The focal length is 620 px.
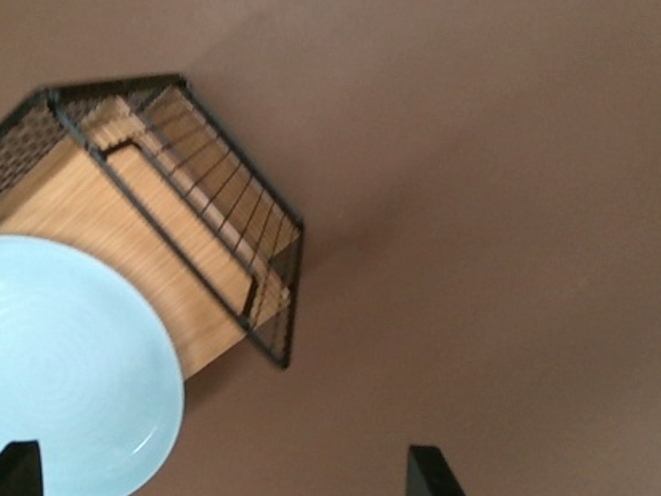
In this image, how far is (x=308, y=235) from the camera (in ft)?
1.682

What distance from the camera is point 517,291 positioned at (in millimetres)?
528

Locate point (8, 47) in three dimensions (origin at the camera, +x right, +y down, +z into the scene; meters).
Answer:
(-0.253, -0.158, 0.463)

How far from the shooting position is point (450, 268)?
52.2cm

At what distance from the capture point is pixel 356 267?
0.521m

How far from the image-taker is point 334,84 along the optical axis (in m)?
0.477

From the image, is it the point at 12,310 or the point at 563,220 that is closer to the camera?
the point at 12,310

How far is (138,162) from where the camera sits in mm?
302

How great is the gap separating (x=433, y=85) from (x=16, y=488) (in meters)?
0.416

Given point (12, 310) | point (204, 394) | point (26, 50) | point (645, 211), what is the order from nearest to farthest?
point (12, 310)
point (26, 50)
point (645, 211)
point (204, 394)

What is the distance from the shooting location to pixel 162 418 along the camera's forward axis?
35.2 cm

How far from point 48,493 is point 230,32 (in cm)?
34.1

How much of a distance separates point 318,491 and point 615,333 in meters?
0.298

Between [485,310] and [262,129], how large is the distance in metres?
0.238

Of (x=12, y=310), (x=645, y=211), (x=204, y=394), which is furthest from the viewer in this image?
(x=204, y=394)

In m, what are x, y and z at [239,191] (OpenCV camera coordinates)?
(-0.067, -0.041, 0.452)

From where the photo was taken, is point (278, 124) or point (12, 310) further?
point (278, 124)

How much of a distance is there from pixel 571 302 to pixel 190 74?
360 mm

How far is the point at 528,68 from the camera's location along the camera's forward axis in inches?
18.69

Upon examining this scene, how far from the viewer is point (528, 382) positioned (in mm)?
553

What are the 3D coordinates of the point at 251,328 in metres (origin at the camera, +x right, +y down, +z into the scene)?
(-0.036, 0.036, 0.277)

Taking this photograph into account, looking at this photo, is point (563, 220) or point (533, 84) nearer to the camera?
point (533, 84)

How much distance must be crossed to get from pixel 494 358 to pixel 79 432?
34.4cm
